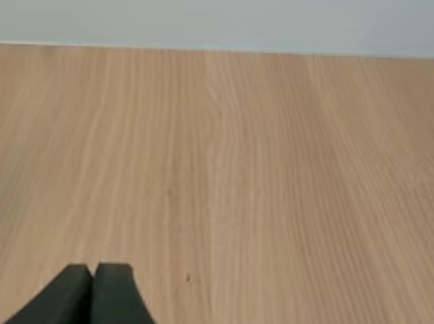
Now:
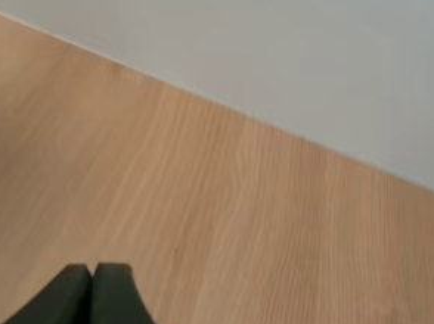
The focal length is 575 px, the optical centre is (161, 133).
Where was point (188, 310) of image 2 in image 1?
[203, 245]
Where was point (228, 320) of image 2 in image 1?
[254, 241]
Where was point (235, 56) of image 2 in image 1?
out of view
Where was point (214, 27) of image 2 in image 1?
out of view
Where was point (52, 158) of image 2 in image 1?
out of view
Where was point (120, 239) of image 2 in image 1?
[100, 200]
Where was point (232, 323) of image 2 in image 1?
[260, 243]
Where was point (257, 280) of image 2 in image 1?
[273, 193]
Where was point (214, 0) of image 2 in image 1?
out of view
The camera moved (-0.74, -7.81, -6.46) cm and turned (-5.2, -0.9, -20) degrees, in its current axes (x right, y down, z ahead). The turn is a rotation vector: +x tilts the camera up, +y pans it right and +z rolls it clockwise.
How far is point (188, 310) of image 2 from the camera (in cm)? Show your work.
Same point in image 1: (203, 245)
Lens distortion: small
Without the rotation = (203, 245) rotated by (5.2, 0.9, 20) degrees = (180, 202)
Parallax in y = 202 - 310 = -108 px
Pixels from centre = 202 - 133 = 69 px
Depth = (focal length × move down - pixels from centre × move ahead) / parallax = (575 × (-7.81) - 69 × (-6.46)) / (-108) = (-4490.75 - (-445.74)) / (-108) = -4045.01 / (-108) = 37.5 cm
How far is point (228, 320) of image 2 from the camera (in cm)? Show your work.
Same point in image 1: (254, 241)
Lens distortion: small
Without the rotation = (254, 241) rotated by (5.2, 0.9, 20) degrees = (229, 215)
Parallax in y = 215 - 320 = -105 px
Pixels from centre = 215 - 133 = 82 px
Depth = (focal length × move down - pixels from centre × move ahead) / parallax = (575 × (-7.81) - 82 × (-6.46)) / (-105) = (-4490.75 - (-529.72)) / (-105) = -3961.03 / (-105) = 37.7 cm
